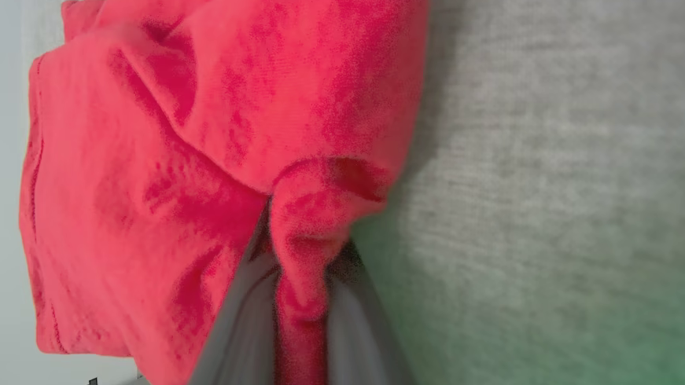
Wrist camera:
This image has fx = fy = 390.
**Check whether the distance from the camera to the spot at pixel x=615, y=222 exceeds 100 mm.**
no

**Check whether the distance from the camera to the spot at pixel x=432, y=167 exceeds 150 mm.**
no

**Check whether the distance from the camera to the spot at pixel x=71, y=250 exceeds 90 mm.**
yes

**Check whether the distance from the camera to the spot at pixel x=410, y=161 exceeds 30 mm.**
yes

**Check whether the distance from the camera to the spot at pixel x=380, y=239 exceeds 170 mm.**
no

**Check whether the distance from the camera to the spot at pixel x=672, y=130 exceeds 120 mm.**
no

